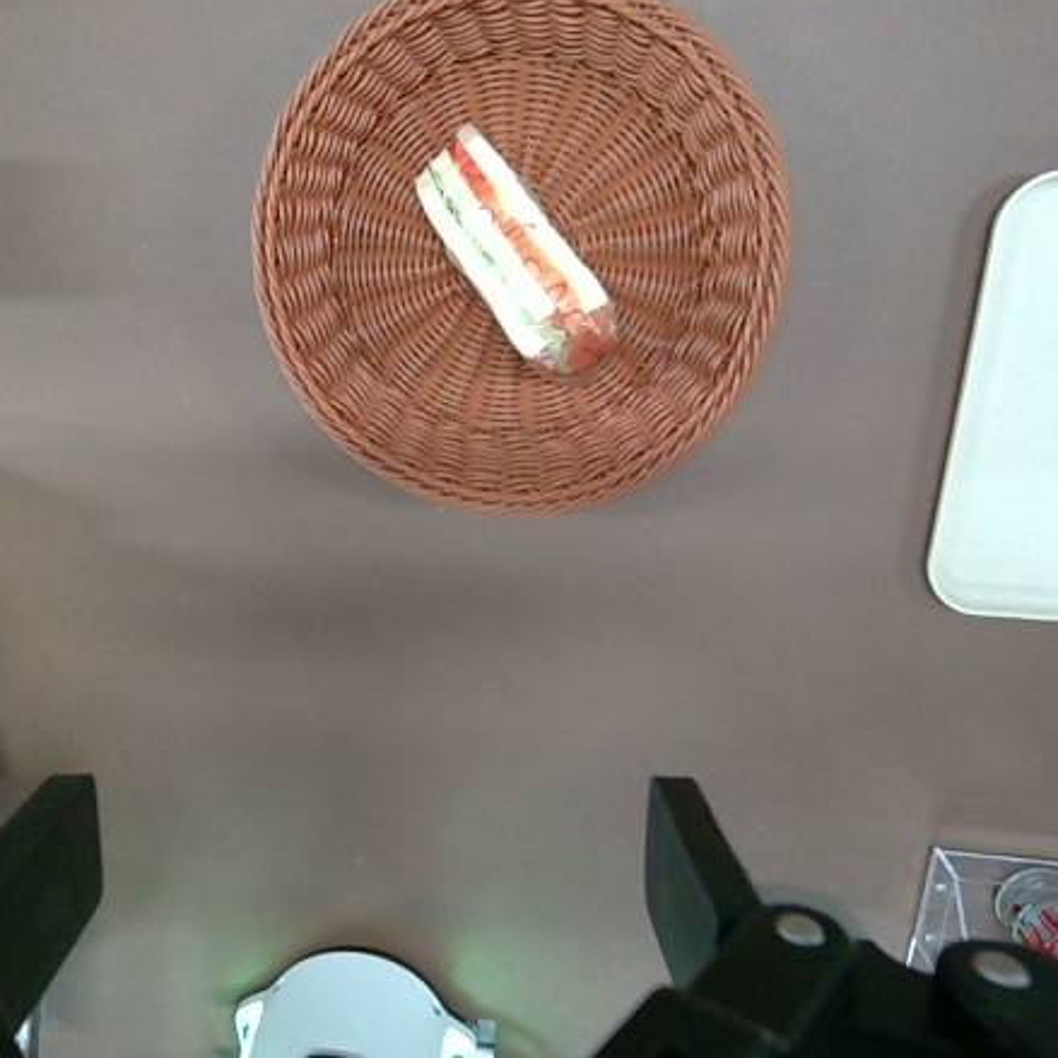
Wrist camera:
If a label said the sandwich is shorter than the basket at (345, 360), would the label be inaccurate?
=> no
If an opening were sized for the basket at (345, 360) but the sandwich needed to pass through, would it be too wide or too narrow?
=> too wide
